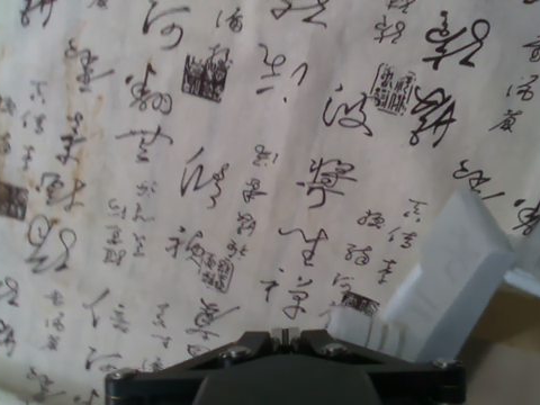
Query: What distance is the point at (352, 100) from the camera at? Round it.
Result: It's roughly 37 cm from the lens.
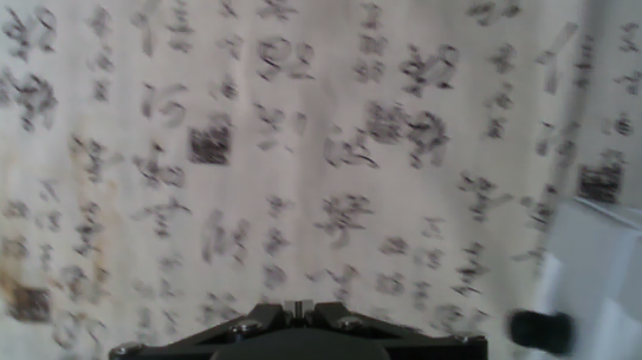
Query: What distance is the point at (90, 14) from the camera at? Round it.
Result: It's roughly 40 cm from the lens.
